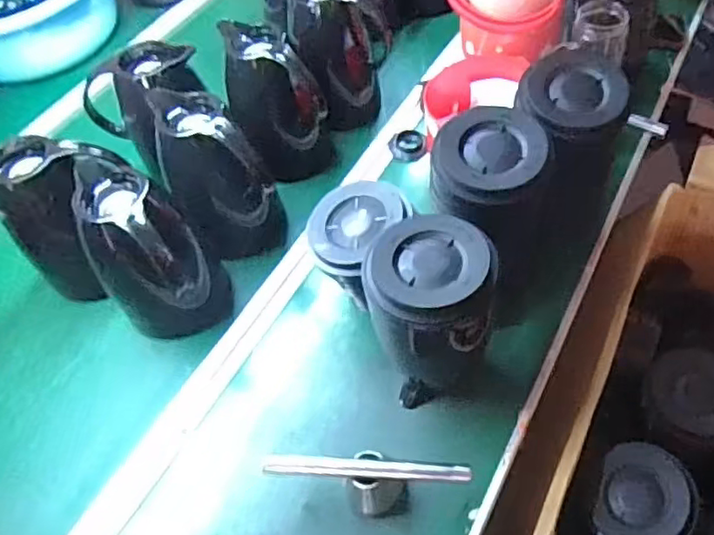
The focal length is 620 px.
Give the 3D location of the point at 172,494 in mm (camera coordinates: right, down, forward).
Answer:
(-192, 242, 687)

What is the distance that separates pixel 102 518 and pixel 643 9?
95.5 centimetres

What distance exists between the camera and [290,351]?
30.24 inches

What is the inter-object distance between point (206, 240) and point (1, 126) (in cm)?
57.5

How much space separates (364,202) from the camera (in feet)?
2.268

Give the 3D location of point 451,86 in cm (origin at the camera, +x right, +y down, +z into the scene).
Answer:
(14.5, -27.3, 93.5)

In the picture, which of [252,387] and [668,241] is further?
[668,241]

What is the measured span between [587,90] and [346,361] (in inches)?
16.16

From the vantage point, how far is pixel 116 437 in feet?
2.427

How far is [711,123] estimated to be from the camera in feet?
4.171

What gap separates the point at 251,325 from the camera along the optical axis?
79.2 cm

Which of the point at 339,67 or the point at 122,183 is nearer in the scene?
the point at 122,183

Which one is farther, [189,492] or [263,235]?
[263,235]

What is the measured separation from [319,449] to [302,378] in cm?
9.4

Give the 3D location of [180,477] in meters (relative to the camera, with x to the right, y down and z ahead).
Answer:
(-0.186, 0.227, 0.696)

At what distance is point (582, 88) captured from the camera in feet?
2.146

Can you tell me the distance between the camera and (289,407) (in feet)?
2.393

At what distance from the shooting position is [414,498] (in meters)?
0.633

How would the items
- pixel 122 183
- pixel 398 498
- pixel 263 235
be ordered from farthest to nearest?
pixel 263 235
pixel 122 183
pixel 398 498

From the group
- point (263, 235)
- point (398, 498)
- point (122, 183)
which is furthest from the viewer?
point (263, 235)

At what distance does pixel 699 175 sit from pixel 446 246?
53.0 centimetres

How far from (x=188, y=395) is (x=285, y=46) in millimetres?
442

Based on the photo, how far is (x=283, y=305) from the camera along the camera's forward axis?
80.8 centimetres
